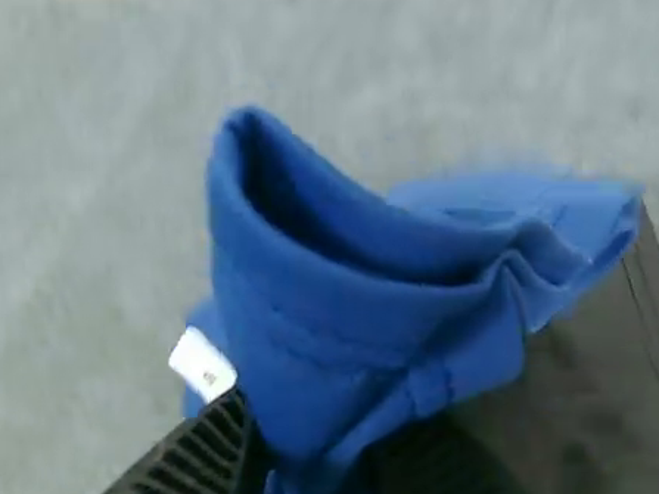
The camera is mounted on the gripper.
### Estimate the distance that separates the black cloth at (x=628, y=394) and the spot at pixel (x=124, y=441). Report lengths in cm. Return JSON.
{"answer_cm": 19.9}

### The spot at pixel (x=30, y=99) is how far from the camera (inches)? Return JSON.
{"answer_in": 16.0}

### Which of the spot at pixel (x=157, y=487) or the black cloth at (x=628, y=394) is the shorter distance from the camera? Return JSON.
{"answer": "spot at pixel (x=157, y=487)"}

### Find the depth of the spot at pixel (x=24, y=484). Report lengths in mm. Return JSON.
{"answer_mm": 291}

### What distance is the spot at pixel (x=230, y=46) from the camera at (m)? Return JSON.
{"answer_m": 0.367}

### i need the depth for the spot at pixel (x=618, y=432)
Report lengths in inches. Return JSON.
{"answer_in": 8.1}

